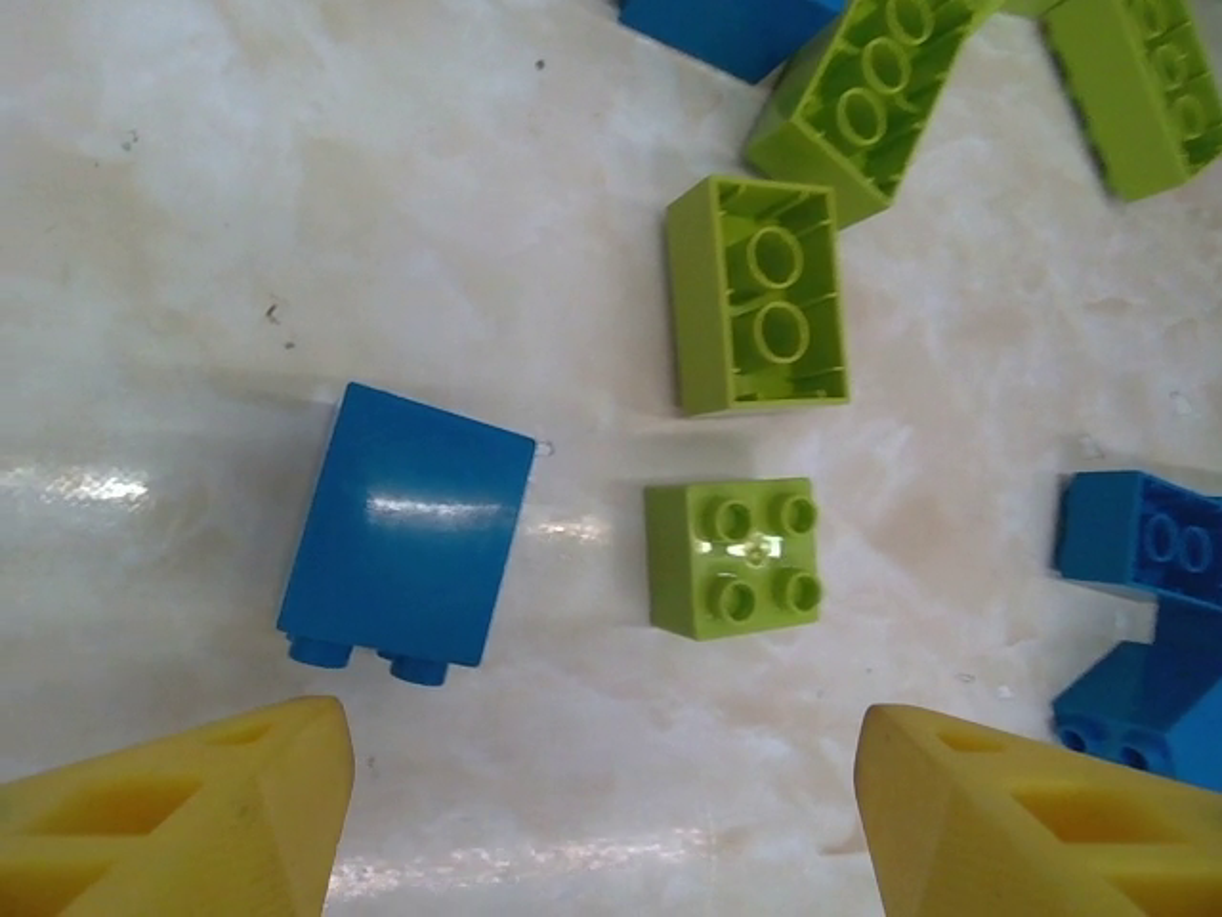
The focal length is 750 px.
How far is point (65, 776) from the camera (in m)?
0.07
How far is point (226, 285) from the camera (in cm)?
13.6
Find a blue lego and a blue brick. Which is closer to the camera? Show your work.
Blue lego: at (396, 574), depth ≈ 11.6 cm
Blue brick: at (1138, 533), depth ≈ 20.7 cm
Compare the depths: 11.6 < 20.7
Closer to the camera: blue lego
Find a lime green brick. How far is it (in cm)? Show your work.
Pixel: (732, 543)
Edges: (650, 564), (814, 555)
Span in the image = √((814 - 650)² + (564 - 555)²) = 164 px
Physical span ≈ 3.5 cm
Distance = focal length · physical span / span in the image = 750 · 3.5 / 164 = 16.0 cm
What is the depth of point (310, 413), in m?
0.14
